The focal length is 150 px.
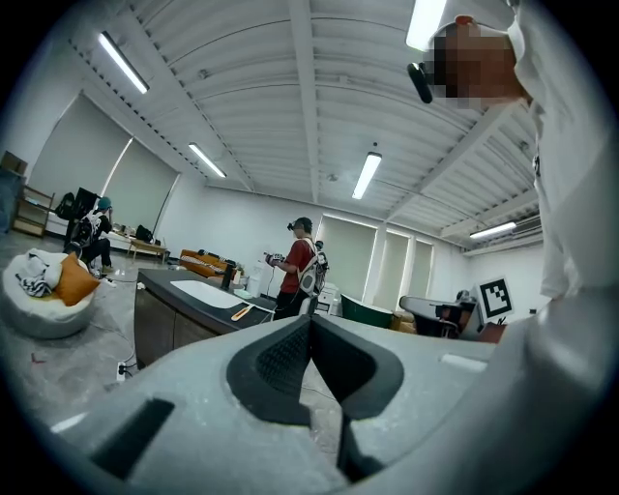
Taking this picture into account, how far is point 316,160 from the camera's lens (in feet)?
7.923

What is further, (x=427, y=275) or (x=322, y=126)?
(x=427, y=275)

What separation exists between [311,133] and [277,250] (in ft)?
9.387

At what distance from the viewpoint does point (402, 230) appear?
387.9 cm

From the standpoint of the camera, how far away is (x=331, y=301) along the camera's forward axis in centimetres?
302.6

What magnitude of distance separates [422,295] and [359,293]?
2.008 meters

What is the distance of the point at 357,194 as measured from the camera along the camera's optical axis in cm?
265.3

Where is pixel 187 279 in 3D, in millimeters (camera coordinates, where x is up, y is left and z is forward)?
(-261, 887, 860)

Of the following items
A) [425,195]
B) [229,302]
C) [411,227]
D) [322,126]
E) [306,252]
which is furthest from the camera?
[411,227]

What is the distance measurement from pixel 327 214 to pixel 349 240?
37.73 inches

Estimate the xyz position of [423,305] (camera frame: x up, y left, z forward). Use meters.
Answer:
(-0.097, -0.176, 0.184)

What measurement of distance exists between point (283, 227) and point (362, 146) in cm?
275.9

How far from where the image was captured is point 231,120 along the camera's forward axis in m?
1.814

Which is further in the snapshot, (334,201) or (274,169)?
(334,201)

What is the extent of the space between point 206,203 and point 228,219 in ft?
3.882

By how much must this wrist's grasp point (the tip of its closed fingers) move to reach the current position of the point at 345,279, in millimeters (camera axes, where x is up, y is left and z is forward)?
(-908, -950, 3661)

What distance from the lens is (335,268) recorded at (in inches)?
150.38

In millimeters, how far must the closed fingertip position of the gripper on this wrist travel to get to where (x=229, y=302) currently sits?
867

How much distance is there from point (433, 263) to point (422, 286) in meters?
0.794

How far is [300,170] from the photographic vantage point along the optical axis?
2.918m

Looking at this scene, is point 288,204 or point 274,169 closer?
point 274,169

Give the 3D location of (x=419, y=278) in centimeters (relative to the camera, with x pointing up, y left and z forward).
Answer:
(-103.2, -321.5, 365.1)

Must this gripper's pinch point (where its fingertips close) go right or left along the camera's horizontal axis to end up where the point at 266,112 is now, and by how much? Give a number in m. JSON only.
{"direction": "left", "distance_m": 0.631}

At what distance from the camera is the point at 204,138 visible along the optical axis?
2.290 meters

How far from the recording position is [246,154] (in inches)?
106.37

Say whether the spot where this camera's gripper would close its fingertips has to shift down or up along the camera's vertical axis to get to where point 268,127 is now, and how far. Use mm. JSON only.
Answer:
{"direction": "up", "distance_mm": 1912}

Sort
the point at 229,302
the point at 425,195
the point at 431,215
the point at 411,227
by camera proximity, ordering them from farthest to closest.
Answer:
the point at 411,227
the point at 431,215
the point at 425,195
the point at 229,302
